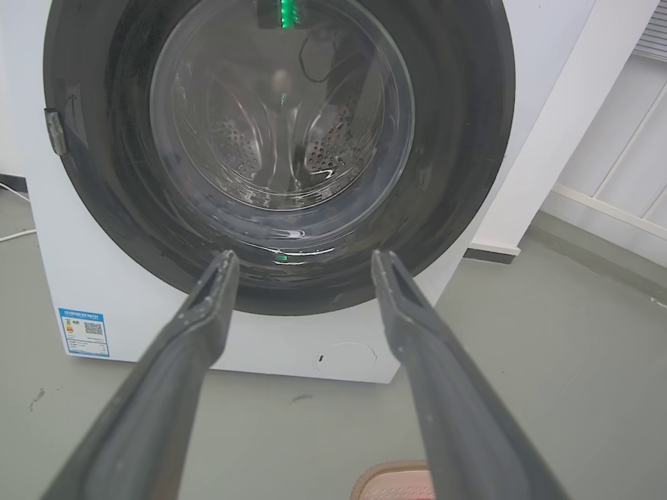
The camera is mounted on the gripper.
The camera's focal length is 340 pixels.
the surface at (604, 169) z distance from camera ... 155.9cm
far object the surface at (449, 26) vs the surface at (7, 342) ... the surface at (7, 342)
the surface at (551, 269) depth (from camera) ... 142.9cm
